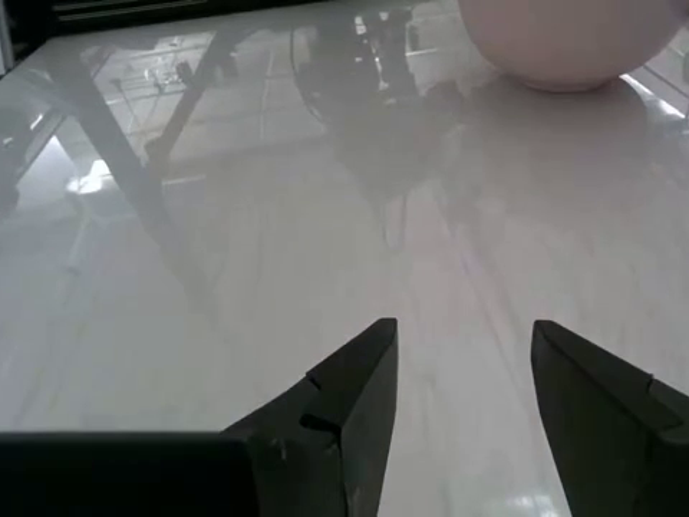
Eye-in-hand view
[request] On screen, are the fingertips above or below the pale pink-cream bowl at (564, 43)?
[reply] below
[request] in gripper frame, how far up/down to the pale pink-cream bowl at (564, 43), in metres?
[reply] 0.082 m up
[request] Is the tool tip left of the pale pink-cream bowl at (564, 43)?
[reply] yes
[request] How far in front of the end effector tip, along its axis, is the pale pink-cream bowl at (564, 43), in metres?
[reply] approx. 0.248 m
